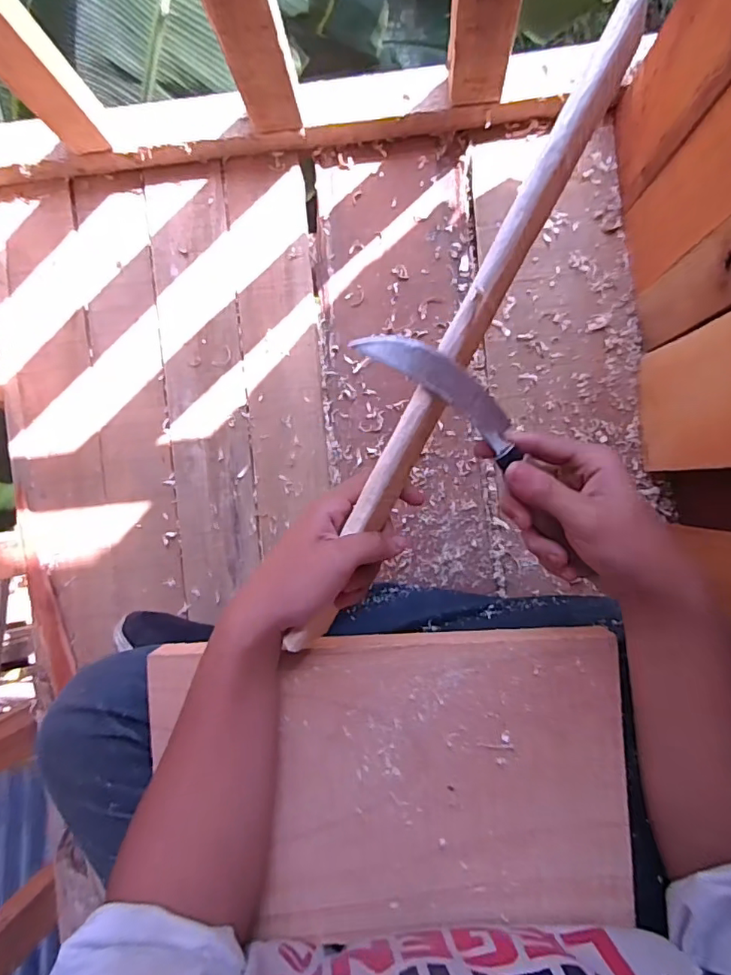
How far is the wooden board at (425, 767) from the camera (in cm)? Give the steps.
Edges: (277, 792), (626, 792)
Real size ≈ 24.5 cm
Size in pixels = 626 - 277 = 349 px
Focal length ≈ 530 px
Depth = focal length · real size / size in pixels = 530 · 24.5 / 349 = 37.2 cm
